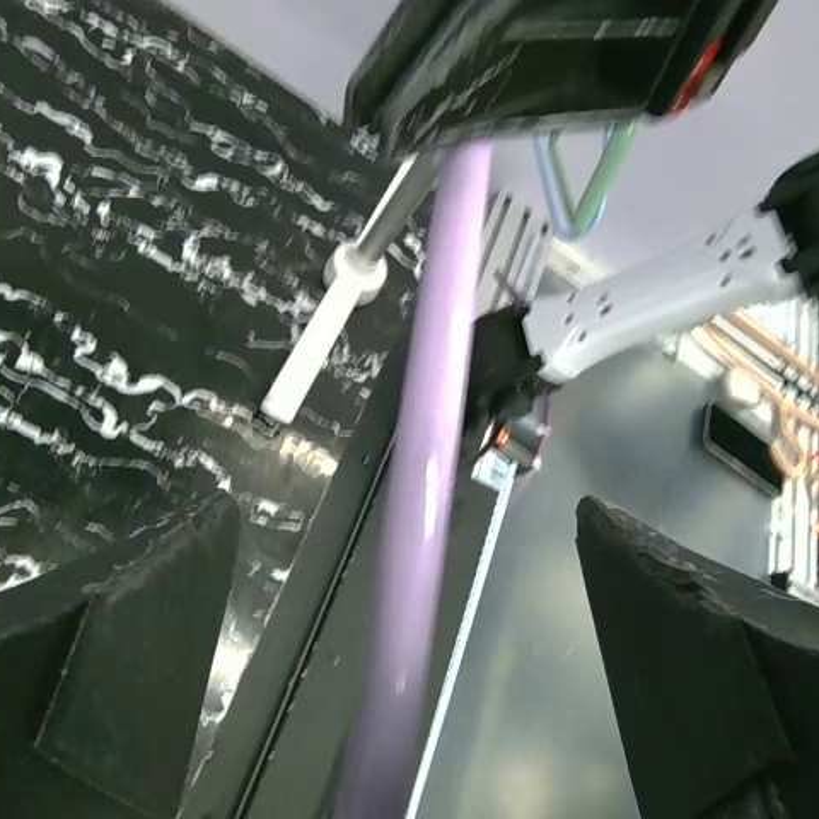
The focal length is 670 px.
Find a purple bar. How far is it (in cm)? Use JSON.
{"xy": [453, 306], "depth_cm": 13.4}
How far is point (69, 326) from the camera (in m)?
0.53
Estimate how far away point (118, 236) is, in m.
0.58
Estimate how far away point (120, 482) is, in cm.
50.9
